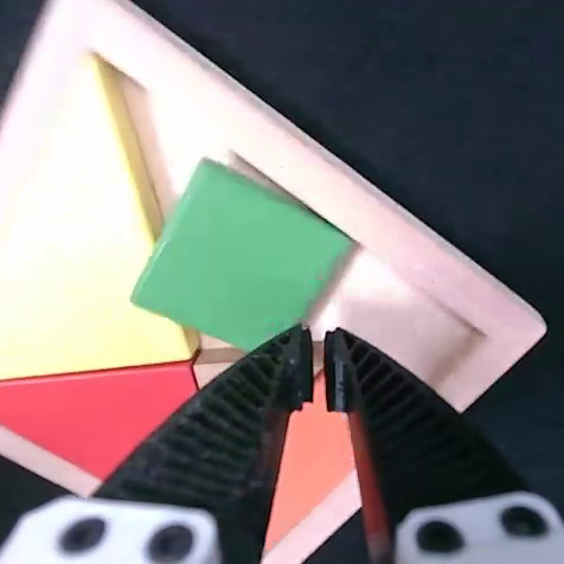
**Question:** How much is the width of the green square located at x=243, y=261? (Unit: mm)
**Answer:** 38 mm.

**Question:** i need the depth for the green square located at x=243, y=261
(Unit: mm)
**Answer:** 123 mm.

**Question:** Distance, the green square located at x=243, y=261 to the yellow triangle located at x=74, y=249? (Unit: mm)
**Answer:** 41 mm.

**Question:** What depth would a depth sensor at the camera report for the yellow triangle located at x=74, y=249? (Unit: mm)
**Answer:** 127 mm.

